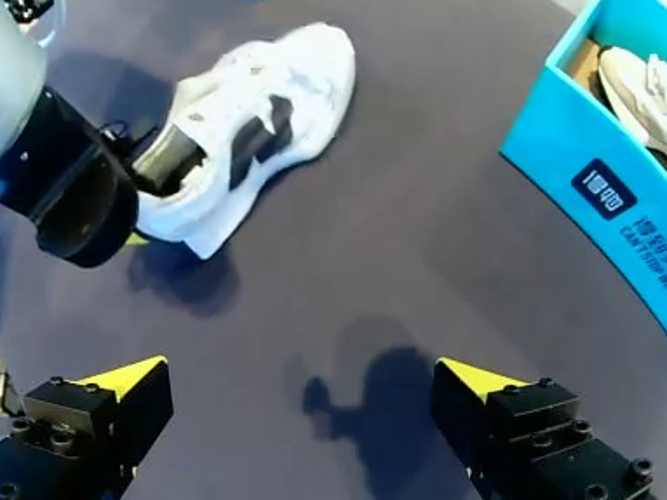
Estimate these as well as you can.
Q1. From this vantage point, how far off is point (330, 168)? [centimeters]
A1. Estimated at 36.8 cm.

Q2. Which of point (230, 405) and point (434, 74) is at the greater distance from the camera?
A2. Point (434, 74).

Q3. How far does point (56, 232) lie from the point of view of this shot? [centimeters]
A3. The depth is 16.9 cm.

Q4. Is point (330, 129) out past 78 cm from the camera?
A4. nope

